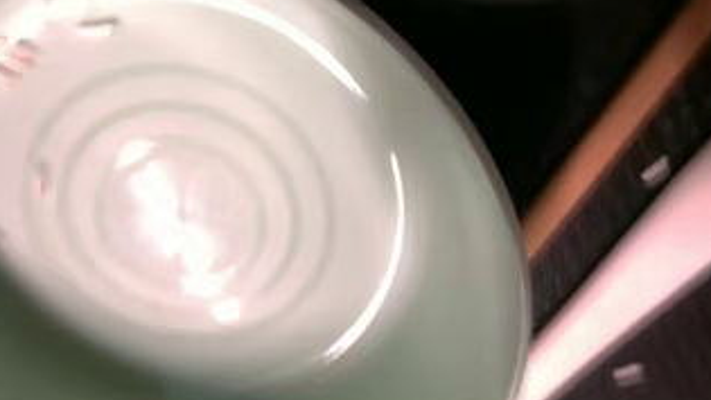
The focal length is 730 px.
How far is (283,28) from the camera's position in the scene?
0.426ft

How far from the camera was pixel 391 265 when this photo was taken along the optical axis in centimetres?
14.8

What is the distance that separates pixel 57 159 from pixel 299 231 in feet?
0.152

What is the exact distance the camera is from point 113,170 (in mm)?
145

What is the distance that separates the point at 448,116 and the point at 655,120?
4.3 cm

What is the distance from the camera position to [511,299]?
133mm

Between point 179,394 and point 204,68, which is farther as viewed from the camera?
point 179,394

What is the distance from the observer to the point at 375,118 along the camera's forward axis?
136mm

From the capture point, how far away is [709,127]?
5.38 inches

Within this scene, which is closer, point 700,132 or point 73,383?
point 700,132

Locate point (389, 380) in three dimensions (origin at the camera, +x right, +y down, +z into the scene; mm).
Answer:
(7, 37, 151)

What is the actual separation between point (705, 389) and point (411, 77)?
0.103m

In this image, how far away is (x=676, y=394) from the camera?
16.2 cm

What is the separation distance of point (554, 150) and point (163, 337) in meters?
0.090

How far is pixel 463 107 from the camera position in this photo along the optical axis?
0.139m

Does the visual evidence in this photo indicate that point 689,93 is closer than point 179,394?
Yes

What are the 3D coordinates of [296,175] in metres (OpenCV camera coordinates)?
(-0.011, -0.005, 0.143)

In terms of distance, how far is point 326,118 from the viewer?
0.452 feet

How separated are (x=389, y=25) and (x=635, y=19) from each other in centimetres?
4.5

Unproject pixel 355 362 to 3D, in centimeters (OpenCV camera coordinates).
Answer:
(0.0, 3.5, 15.6)

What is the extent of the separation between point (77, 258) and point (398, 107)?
0.235ft
